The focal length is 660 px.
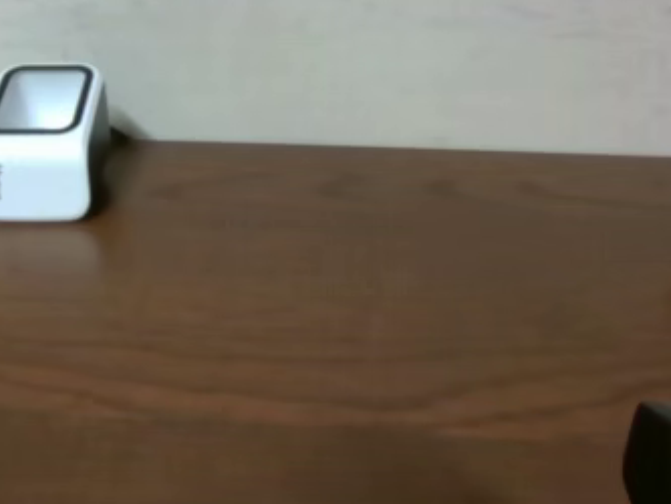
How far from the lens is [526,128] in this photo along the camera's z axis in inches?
23.83

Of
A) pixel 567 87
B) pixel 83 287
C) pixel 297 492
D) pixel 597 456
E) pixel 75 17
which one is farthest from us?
pixel 567 87

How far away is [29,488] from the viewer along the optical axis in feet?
0.929

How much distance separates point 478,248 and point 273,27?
25.7 cm

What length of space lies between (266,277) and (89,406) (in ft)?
0.477

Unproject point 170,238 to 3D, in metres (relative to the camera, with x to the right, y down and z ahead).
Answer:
(-0.120, -0.010, 0.466)

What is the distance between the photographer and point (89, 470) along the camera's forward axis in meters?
0.294

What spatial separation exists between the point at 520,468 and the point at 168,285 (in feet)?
0.770

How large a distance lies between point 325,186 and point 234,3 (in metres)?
0.173

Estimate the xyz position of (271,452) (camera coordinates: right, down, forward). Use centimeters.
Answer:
(-3.1, 9.5, 31.0)

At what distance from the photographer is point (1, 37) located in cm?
55.0

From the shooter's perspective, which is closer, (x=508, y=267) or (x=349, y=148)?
(x=508, y=267)

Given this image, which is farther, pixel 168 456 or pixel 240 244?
pixel 240 244

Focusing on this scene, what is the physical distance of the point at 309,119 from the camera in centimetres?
59.9

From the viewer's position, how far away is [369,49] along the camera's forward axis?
0.563 meters

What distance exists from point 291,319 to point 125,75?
0.311 m

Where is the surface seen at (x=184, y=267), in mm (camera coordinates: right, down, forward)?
(-103, 10, 437)

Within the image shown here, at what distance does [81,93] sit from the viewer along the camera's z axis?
0.477 meters

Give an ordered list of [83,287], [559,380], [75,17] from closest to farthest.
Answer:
1. [559,380]
2. [83,287]
3. [75,17]

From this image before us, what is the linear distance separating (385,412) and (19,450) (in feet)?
0.590

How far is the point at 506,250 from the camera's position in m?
0.474

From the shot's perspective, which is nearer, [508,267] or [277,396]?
[277,396]

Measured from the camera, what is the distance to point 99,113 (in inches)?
19.37
